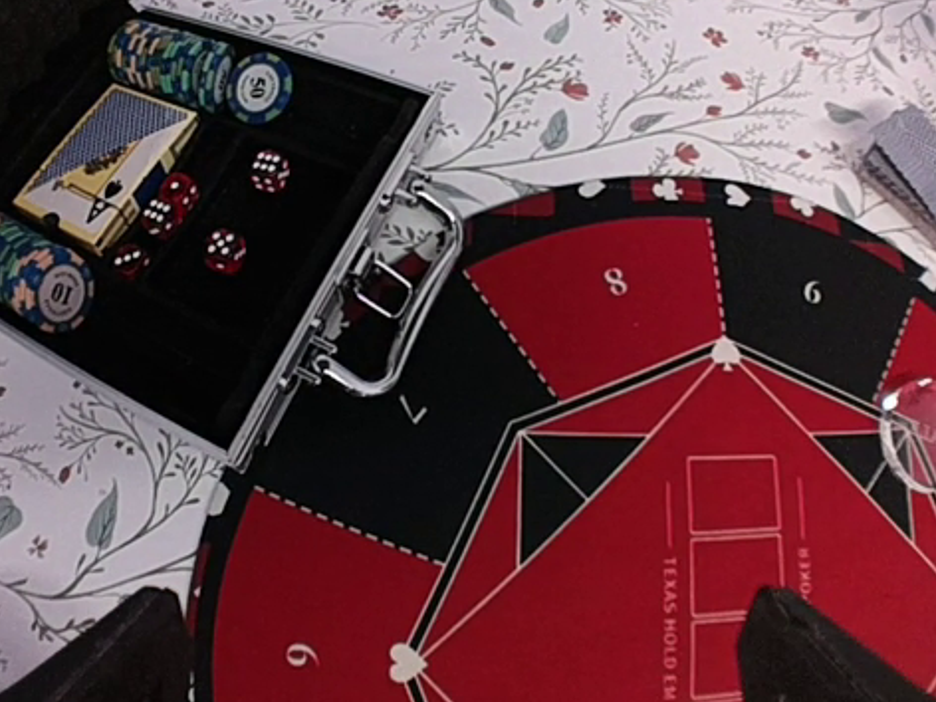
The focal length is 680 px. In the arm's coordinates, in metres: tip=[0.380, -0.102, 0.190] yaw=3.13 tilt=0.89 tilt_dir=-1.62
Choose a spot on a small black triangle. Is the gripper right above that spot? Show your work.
Small black triangle: pixel (589, 459)
Going straight down, the gripper lands at: (444, 608)
Gap right in the image: about 0.063 m
Gap up in the image: about 0.064 m
Image right, in the arm's axes = (cos(yaw), sin(yaw)) = (cos(3.13), sin(3.13)) = (-1.000, 0.012)
Image up, in the arm's axes = (-sin(yaw), cos(yaw)) = (-0.012, -1.000)
Move = gap right * image right + gap up * image up = 0.063 * (-1.000, 0.012) + 0.064 * (-0.012, -1.000) = (-0.064, -0.063) m
Target = tip + move = (0.380, -0.102) + (-0.064, -0.063) = (0.316, -0.165) m
Distance to move = sqrt((-0.064)^2 + (-0.063)^2) = 0.090 m
Lined up (within 0.02 m)? 0.090 >= 0.02, so no
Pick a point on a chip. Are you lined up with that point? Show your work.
Chip: pixel (258, 92)
Going straight down, the gripper lands at: (444, 608)
Gap right in the image: about -0.103 m
Gap up in the image: about 0.250 m
Image right, in the arm's axes = (cos(yaw), sin(yaw)) = (cos(3.13), sin(3.13)) = (-1.000, 0.012)
Image up, in the arm's axes = (-sin(yaw), cos(yaw)) = (-0.012, -1.000)
Move = gap right * image right + gap up * image up = -0.103 * (-1.000, 0.012) + 0.250 * (-0.012, -1.000) = (0.100, -0.251) m
Target = tip + move = (0.380, -0.102) + (0.100, -0.251) = (0.480, -0.353) m
Distance to move = sqrt(0.100^2 + (-0.251)^2) = 0.270 m
Lined up (within 0.02 m)? 0.270 >= 0.02, so no
